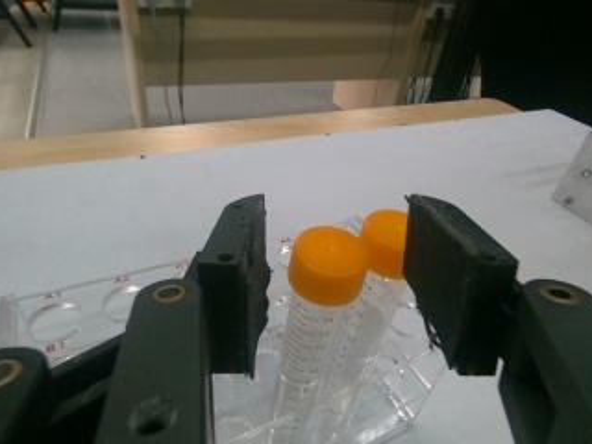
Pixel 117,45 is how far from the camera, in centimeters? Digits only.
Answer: 299.2
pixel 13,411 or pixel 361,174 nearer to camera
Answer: pixel 13,411
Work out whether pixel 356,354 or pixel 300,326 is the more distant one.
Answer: pixel 356,354
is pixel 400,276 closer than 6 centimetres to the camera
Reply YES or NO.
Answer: NO
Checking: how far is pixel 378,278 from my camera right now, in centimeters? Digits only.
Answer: 11.7
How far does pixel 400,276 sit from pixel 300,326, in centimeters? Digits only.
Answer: 3.2
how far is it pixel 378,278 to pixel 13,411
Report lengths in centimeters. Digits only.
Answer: 9.0
